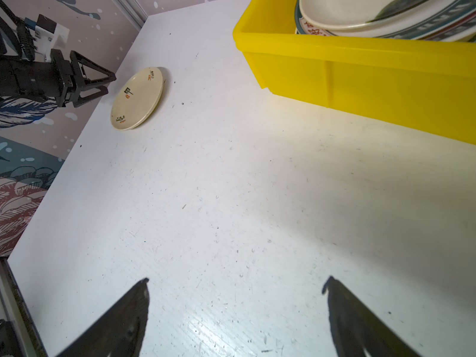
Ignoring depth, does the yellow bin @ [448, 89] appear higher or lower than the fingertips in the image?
higher
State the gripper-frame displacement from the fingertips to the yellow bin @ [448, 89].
15.2 cm right; 7.5 cm up; 9.5 cm forward
